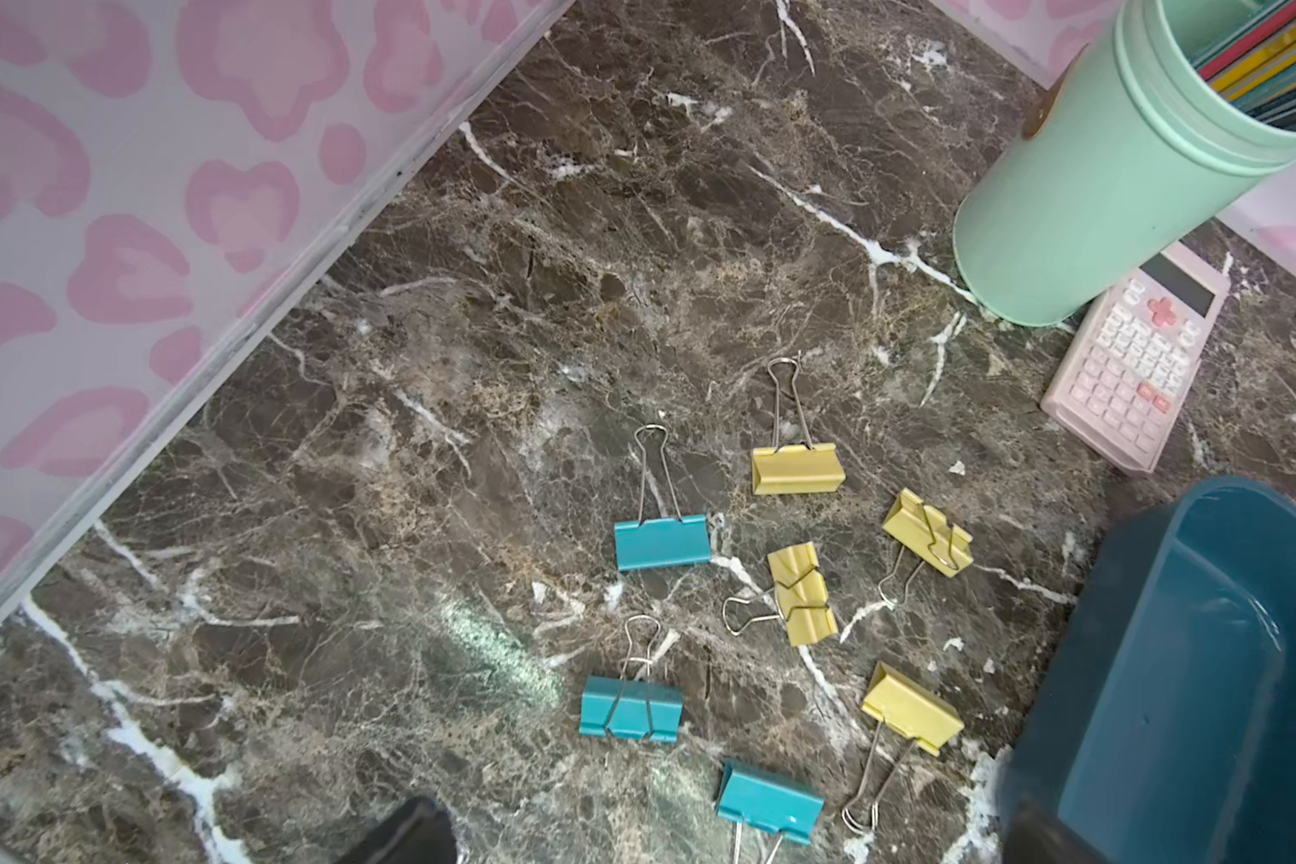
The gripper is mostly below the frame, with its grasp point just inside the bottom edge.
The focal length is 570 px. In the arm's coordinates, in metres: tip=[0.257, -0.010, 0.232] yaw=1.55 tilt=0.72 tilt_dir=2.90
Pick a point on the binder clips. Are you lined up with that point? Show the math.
Binder clips: at (662, 542)
Where the gripper would land, going straight down: (648, 708)
Offset right in the picture ≈ 0.005 m
Offset up in the picture ≈ 0.080 m
Picture right, in the arm's axes = (cos(yaw), sin(yaw)) = (cos(1.55), sin(1.55)) = (0.021, 1.000)
Picture up, in the arm's axes = (-sin(yaw), cos(yaw)) = (-1.000, 0.021)
Move = offset right × picture right + offset up × picture up = 0.005 × (0.021, 1.000) + 0.080 × (-1.000, 0.021) = (-0.080, 0.007) m
Goal = tip + move = (0.257, -0.010) + (-0.080, 0.007) = (0.177, -0.003) m
Length of the move = √((-0.080)² + 0.007²) = 0.080 m
Lined up (within 0.02 m)? 0.080 ≥ 0.02, so no
